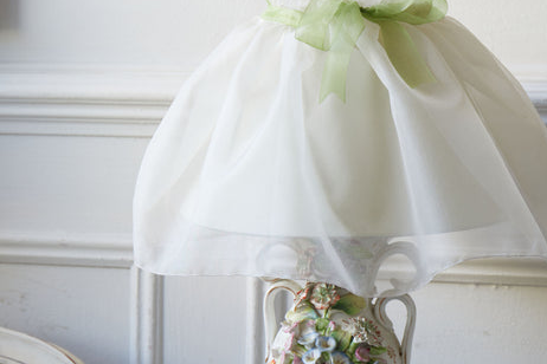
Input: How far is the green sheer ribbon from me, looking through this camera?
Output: 47.2 inches
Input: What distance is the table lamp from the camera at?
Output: 45.7 inches
